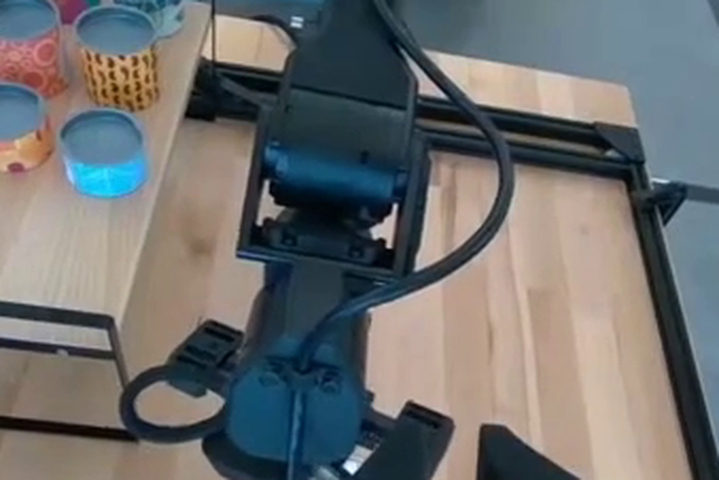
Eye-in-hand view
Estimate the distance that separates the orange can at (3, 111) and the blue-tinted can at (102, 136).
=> 7.4 cm
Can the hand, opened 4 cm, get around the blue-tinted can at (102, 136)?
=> Nope
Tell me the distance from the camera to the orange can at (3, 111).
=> 51.6 cm
